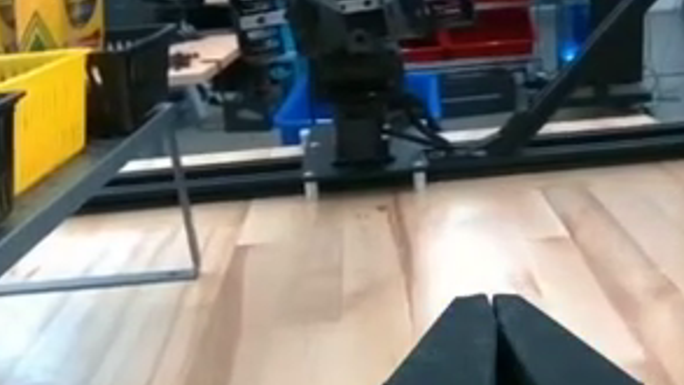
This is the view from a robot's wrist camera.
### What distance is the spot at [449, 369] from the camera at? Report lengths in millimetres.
79 millimetres.

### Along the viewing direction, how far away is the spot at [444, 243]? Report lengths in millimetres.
609 millimetres.

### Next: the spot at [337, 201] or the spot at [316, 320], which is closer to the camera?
The spot at [316, 320].

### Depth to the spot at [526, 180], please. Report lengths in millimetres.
737 millimetres.

